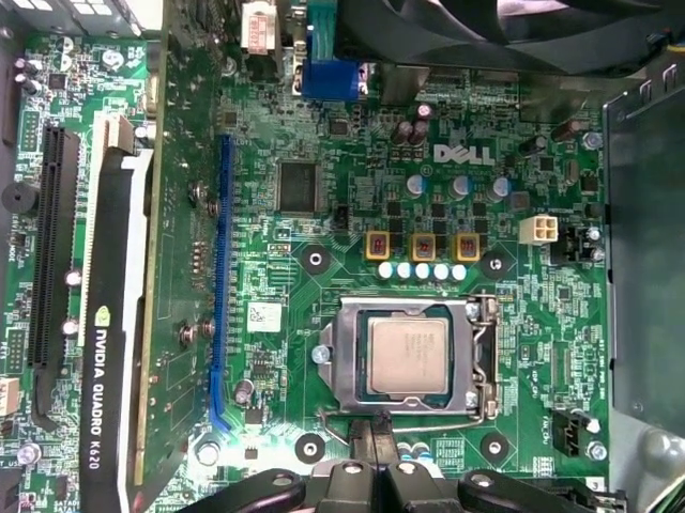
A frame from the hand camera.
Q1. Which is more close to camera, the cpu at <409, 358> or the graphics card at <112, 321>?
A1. the graphics card

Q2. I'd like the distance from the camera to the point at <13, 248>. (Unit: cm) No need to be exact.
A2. 16 cm

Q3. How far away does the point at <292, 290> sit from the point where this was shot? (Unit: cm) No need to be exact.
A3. 17 cm

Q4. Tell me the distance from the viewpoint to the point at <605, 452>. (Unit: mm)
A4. 175 mm

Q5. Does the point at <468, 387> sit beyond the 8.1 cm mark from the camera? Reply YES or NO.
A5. YES

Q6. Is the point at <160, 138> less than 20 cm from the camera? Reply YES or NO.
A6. YES

